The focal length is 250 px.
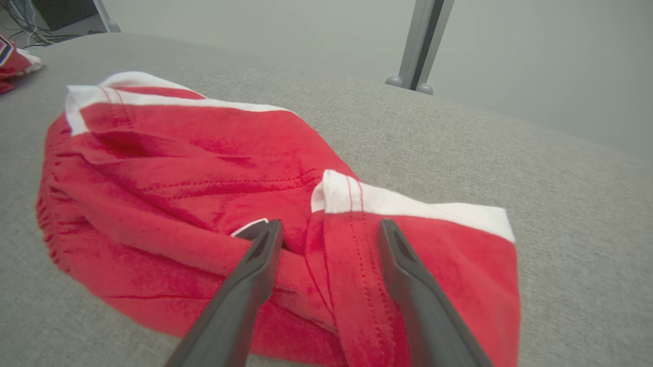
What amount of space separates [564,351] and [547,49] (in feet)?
1.828

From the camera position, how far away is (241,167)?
0.393 feet

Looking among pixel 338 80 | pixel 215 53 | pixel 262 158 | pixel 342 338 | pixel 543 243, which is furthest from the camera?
pixel 215 53

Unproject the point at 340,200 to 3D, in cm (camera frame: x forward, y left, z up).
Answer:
(10.9, -0.6, 0.2)

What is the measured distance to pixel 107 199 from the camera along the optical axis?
0.097m

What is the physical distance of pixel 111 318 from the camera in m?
0.123

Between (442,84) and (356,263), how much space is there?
60.3 cm

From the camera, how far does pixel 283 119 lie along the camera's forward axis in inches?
6.80

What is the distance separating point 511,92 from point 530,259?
0.522 m

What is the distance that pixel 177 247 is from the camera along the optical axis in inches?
3.64

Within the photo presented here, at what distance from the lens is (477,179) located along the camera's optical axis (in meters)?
0.190

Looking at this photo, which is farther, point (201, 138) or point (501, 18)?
point (501, 18)

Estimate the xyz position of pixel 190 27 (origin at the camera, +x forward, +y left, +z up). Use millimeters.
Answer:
(721, 395, 521)

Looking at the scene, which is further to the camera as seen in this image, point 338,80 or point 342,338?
point 338,80

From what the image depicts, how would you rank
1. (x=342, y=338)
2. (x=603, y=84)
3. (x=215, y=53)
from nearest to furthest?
(x=342, y=338) < (x=215, y=53) < (x=603, y=84)

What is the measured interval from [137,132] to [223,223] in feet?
0.174

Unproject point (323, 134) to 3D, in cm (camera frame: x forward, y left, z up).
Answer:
(21.6, 0.2, 6.0)

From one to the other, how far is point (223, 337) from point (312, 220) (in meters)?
0.060

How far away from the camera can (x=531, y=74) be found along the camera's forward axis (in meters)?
0.475

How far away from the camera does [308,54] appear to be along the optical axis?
25.13 inches

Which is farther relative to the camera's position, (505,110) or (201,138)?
(505,110)

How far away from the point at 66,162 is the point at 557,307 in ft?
0.798

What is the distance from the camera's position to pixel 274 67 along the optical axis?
1.040ft
